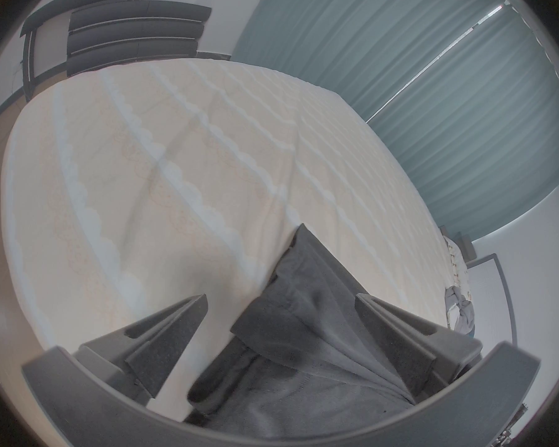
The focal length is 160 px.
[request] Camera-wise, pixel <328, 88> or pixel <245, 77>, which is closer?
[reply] pixel <245, 77>
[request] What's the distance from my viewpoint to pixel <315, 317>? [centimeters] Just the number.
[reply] 13.4
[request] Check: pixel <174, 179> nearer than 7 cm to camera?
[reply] no
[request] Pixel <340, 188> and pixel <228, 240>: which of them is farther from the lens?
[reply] pixel <340, 188>
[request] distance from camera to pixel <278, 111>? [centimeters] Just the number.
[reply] 27.6
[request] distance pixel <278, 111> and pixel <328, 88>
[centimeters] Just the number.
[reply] 138.8
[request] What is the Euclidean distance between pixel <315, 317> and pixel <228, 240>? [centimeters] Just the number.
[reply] 10.3
